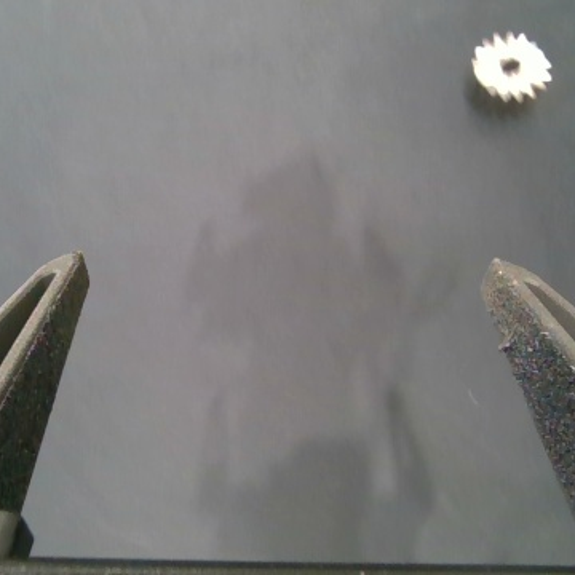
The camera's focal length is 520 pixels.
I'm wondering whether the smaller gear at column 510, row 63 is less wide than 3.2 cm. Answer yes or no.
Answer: No
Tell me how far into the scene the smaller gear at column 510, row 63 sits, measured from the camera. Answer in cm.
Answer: 31.6 cm
